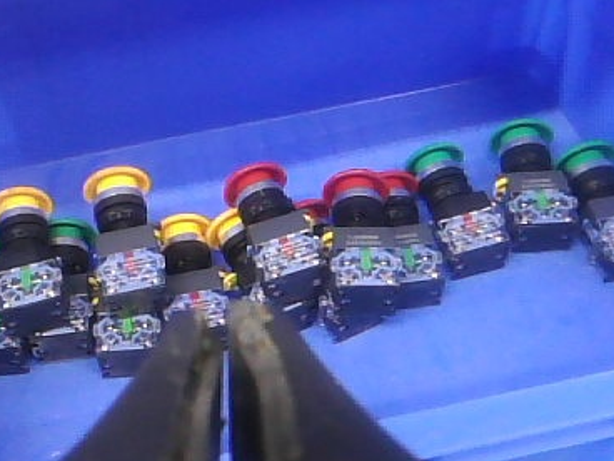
From where this photo was taken, how far away is the spot at (316, 222)? Report lengths in inches. Answer: 18.2 inches
From the camera, how far is the spot at (0, 196)? Report lengths in inches. Answer: 17.5 inches
What depth does the camera see the spot at (426, 102) at? Report lengths in inches. Answer: 22.9 inches
